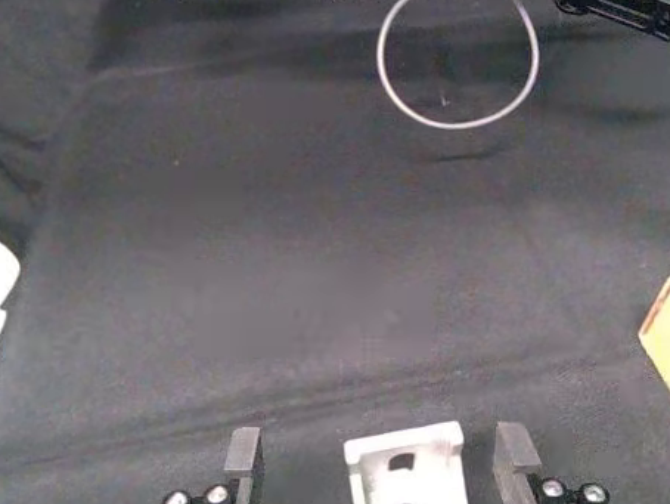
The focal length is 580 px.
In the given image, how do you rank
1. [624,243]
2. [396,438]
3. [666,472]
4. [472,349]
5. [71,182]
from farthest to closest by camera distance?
[71,182] > [624,243] > [472,349] > [666,472] > [396,438]

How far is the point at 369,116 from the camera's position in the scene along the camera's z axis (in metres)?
0.34

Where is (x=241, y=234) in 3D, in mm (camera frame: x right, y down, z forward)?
(-46, -9, 288)

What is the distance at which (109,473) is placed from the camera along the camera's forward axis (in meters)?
0.21

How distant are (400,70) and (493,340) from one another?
203 mm

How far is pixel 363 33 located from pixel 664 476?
1.062 feet

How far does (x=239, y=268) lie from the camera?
27.4 cm

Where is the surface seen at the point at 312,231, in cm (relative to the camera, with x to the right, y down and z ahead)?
(-1.1, -1.0, 28.7)

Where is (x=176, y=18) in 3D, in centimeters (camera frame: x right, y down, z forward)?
(-11.9, -17.5, 43.0)

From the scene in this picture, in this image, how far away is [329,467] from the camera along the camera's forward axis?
0.695 ft

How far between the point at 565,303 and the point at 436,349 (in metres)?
0.06

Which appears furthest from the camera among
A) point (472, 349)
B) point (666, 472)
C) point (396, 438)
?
point (472, 349)

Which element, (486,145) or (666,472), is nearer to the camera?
(666,472)

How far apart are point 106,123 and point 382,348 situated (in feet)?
0.74

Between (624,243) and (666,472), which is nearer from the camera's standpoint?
(666,472)

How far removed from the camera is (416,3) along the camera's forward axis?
42.7 cm

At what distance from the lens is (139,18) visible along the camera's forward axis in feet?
1.42

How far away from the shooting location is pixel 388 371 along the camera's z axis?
23.6cm

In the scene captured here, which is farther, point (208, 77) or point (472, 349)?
point (208, 77)

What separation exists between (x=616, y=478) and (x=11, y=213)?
1028 mm

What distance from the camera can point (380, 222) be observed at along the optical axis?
0.29 m

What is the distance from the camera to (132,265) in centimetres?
27.8
